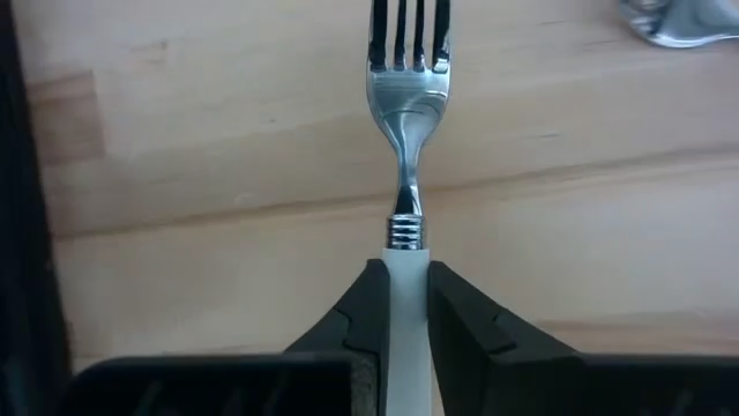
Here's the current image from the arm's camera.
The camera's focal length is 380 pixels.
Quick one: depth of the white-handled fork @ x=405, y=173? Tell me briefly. Somewhere near 103 mm.
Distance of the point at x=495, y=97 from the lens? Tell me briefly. I'd say 136 mm.
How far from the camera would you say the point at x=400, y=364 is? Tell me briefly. The camera is 99 mm from the point at x=400, y=364.
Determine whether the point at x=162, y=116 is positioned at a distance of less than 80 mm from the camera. No.
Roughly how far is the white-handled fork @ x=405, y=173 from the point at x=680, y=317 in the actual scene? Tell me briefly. Just about 118 mm.
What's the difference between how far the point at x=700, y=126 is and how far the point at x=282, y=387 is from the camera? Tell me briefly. Close to 95 mm.
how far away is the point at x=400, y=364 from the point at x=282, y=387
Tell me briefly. Around 70 mm.
